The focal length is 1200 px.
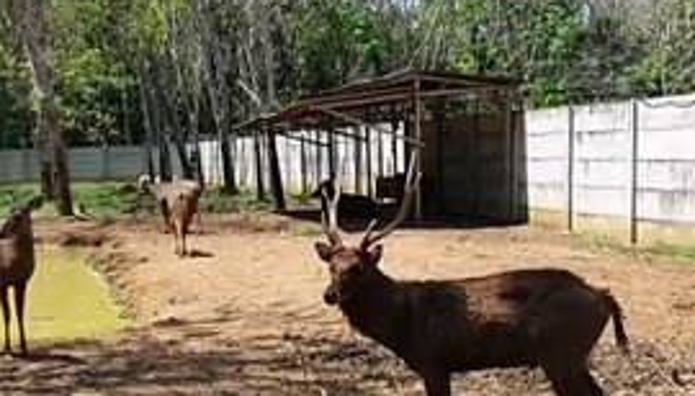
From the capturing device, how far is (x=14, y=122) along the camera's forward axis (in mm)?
49840

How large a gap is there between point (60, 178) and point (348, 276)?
1934 cm

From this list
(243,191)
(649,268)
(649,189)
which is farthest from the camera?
(243,191)

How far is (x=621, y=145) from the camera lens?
54.7 ft

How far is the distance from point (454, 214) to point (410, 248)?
705 centimetres

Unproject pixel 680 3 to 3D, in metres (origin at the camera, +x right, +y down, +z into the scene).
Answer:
(6.47, -3.76, 25.15)

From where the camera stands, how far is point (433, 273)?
12353 mm

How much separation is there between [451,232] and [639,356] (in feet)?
35.3

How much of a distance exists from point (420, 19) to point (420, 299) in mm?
35737

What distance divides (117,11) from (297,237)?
57.9ft

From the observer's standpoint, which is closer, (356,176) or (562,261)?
(562,261)

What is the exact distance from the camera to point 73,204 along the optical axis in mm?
26185

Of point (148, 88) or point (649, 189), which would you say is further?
point (148, 88)

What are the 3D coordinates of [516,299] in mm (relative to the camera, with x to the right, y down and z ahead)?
(707, 436, 5206)

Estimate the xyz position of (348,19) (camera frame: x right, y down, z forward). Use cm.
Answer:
(-3, -553, 3849)

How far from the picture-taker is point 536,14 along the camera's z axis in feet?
125

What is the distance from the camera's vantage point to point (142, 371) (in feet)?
25.8

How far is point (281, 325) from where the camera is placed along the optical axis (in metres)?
9.75

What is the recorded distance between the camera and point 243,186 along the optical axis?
34.9 m

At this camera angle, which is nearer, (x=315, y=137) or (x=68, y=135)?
(x=315, y=137)

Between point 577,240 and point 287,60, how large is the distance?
2440 centimetres

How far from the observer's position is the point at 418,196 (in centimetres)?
2160

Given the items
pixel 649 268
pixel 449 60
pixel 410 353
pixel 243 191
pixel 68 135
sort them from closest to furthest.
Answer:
pixel 410 353 → pixel 649 268 → pixel 243 191 → pixel 449 60 → pixel 68 135
